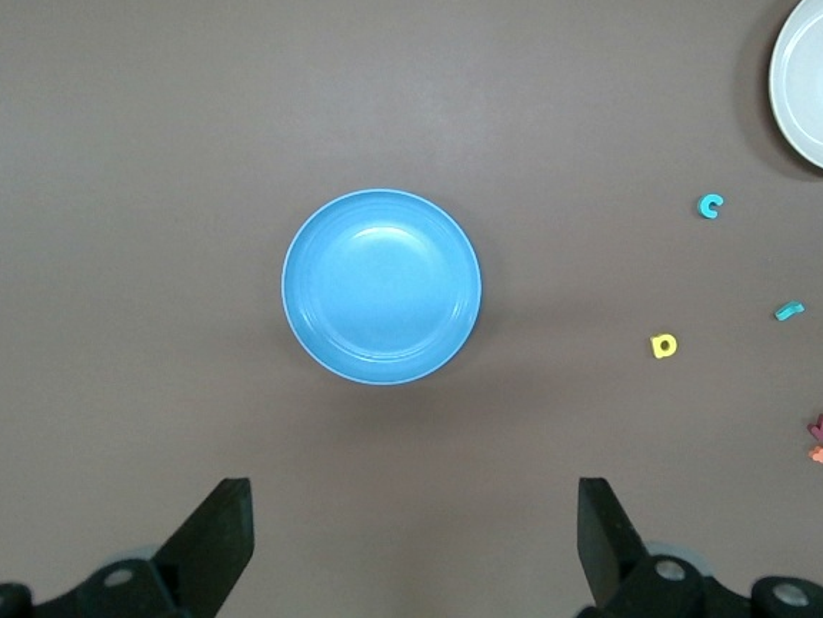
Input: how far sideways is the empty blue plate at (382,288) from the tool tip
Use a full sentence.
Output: The left/right gap between the gripper fingers and the empty blue plate at (382,288) measures 6.2 cm left.
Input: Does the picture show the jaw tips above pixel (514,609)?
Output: Yes.
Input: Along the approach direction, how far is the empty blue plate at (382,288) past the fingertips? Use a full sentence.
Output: The remaining forward travel before the fingers are even with the empty blue plate at (382,288) is 41.0 cm.
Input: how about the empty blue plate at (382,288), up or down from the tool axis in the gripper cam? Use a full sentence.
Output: In the camera picture, the vertical way to aim at the empty blue plate at (382,288) is up.
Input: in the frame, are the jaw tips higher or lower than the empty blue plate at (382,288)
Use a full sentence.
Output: In the frame, the jaw tips appear lower than the empty blue plate at (382,288).
